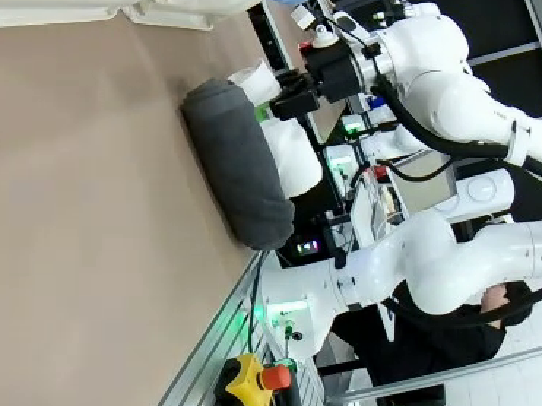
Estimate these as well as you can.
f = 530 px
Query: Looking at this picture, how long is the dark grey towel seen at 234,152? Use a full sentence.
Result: Measured along its longest side, the dark grey towel seen at 234,152 is about 20.8 centimeters.
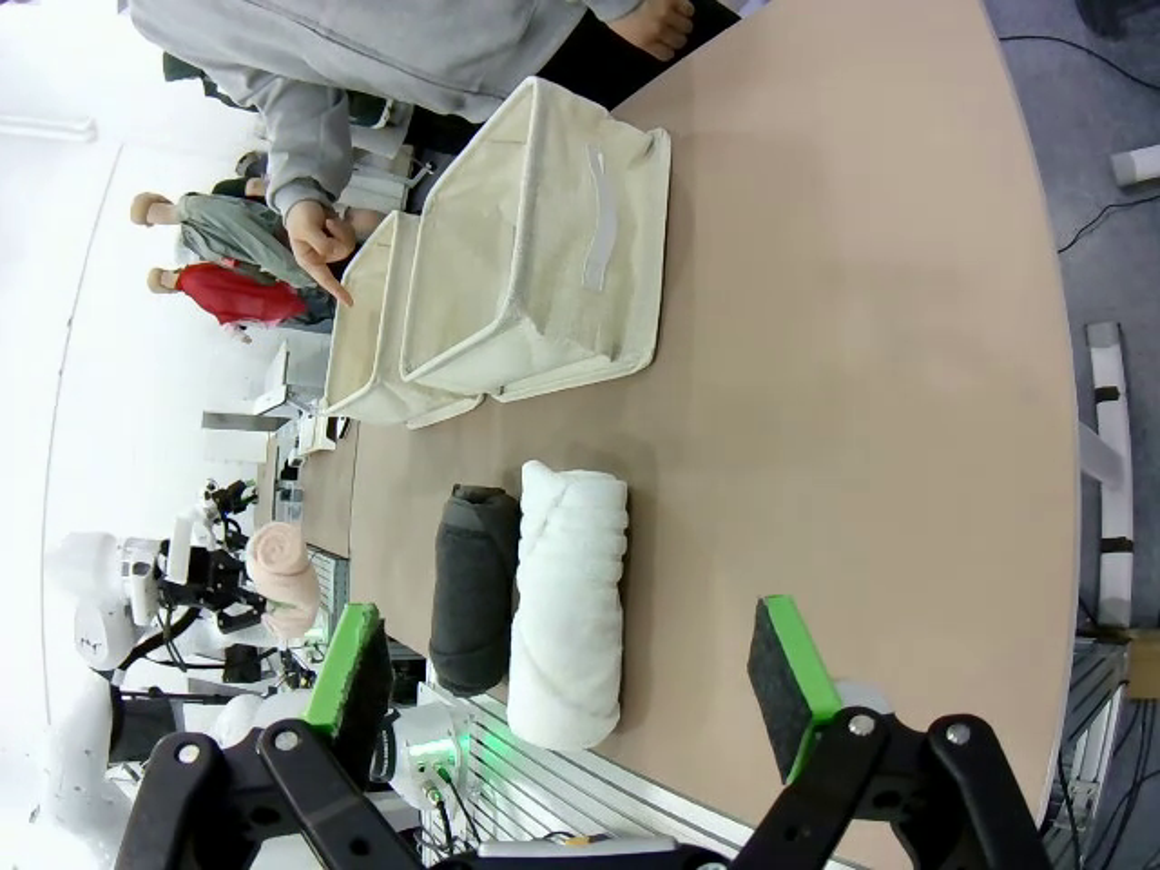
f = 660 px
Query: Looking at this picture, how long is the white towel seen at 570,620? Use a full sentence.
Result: Measured along its longest side, the white towel seen at 570,620 is about 20.8 centimeters.
